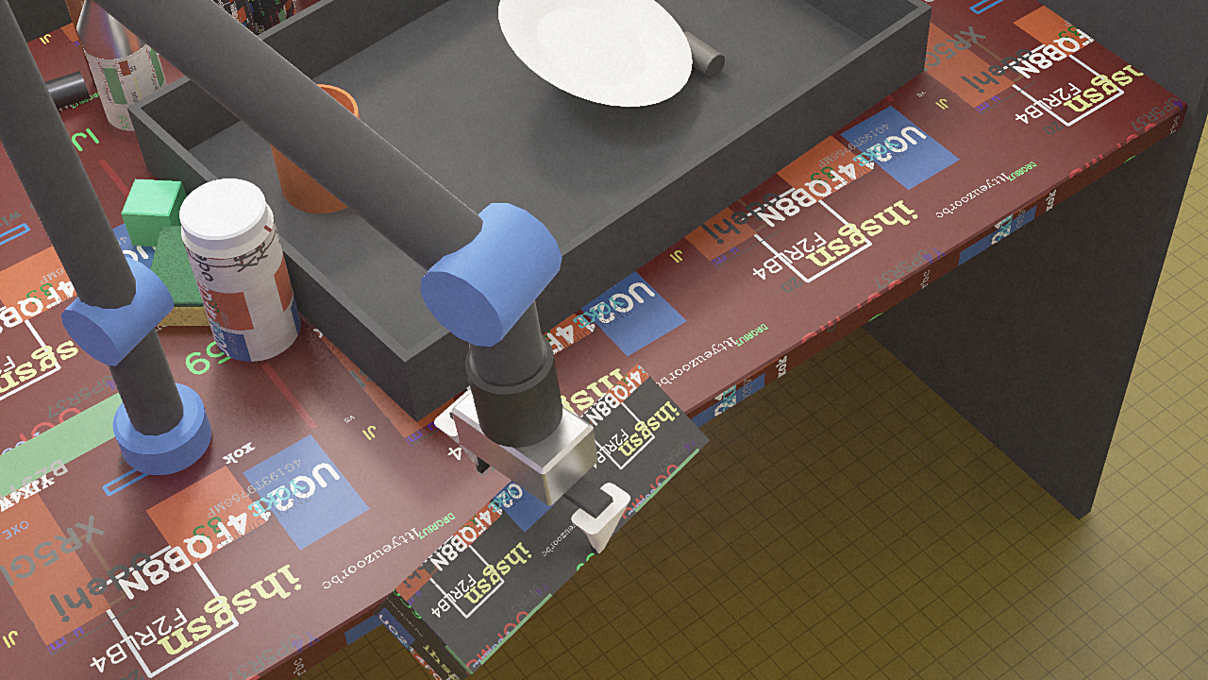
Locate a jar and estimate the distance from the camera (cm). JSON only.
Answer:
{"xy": [240, 269], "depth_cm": 135.8}

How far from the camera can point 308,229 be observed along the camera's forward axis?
1539mm

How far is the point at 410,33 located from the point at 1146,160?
71.7 cm

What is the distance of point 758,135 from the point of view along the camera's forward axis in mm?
1507

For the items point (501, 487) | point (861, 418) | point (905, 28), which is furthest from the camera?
point (861, 418)

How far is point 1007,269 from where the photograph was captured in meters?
1.962

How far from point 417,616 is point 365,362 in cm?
38.8

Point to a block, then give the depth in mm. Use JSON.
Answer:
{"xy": [152, 210], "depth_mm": 1507}

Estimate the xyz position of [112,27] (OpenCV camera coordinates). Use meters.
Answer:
(-0.427, -0.271, 1.531)

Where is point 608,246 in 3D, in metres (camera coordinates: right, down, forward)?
(0.003, -0.077, 1.444)

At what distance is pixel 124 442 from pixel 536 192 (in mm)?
424

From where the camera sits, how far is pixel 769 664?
6.502ft

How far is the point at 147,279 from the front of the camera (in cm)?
126.7

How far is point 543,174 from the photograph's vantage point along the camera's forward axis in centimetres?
157.1

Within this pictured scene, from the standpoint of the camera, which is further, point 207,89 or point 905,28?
point 905,28

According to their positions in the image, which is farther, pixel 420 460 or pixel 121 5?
pixel 420 460

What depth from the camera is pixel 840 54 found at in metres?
1.659

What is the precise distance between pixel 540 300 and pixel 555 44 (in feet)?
0.972

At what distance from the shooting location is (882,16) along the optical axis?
1.634 meters
